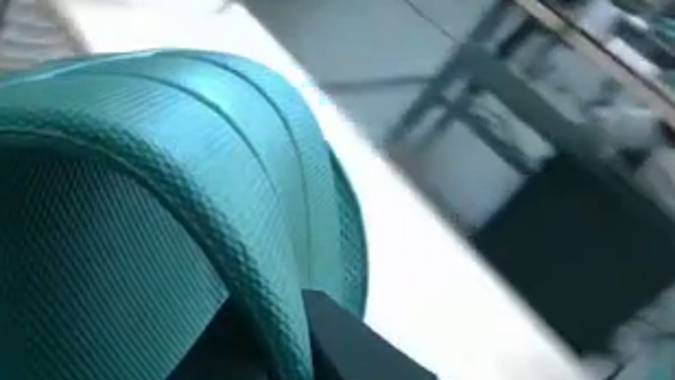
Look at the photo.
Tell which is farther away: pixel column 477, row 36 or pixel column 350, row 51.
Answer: pixel column 350, row 51
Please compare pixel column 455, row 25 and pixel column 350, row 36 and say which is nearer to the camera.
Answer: pixel column 350, row 36
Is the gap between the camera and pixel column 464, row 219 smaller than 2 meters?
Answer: no
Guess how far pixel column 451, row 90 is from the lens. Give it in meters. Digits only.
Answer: 3.31
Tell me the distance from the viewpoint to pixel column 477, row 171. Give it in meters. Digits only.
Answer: 3.51
